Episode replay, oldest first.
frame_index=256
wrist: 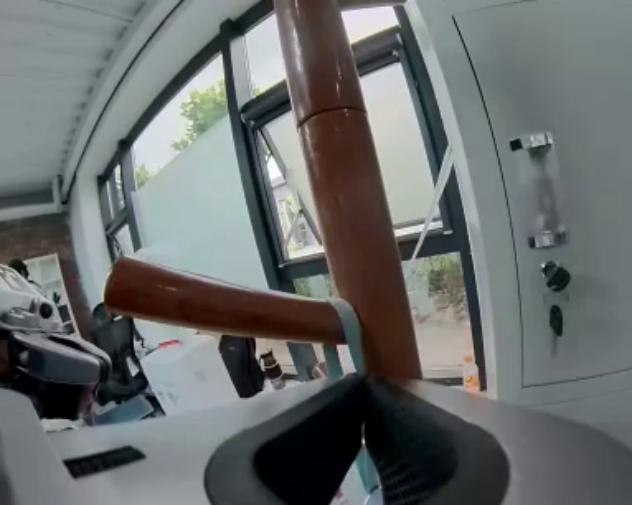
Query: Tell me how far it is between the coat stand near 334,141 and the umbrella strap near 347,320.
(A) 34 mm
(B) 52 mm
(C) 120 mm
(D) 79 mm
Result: D
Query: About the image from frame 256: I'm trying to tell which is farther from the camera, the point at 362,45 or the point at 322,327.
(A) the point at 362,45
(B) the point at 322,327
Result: A
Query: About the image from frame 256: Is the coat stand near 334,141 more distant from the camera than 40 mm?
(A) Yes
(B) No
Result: A
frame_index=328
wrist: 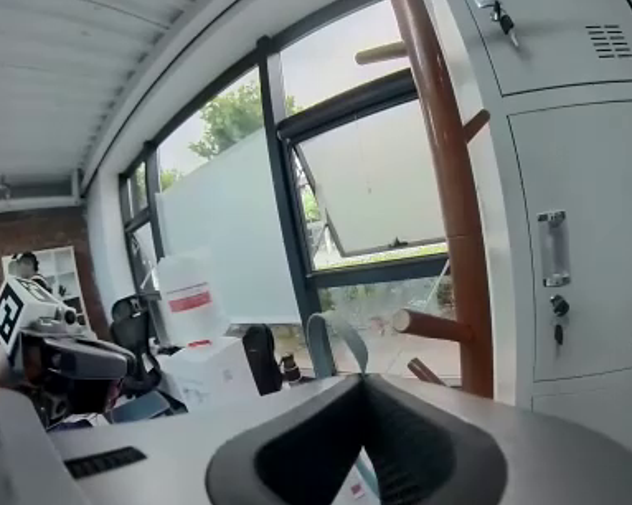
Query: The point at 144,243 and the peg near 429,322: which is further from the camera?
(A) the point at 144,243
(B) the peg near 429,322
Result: A
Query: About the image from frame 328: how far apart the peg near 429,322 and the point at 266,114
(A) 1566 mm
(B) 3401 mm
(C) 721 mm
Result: A
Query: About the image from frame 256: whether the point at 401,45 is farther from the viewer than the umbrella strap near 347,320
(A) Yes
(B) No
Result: A
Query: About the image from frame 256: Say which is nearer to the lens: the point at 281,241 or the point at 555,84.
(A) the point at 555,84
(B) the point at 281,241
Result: A
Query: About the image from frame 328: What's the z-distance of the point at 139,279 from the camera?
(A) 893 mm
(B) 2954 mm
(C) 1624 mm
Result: B
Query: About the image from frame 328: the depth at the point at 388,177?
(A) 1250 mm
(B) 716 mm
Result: A
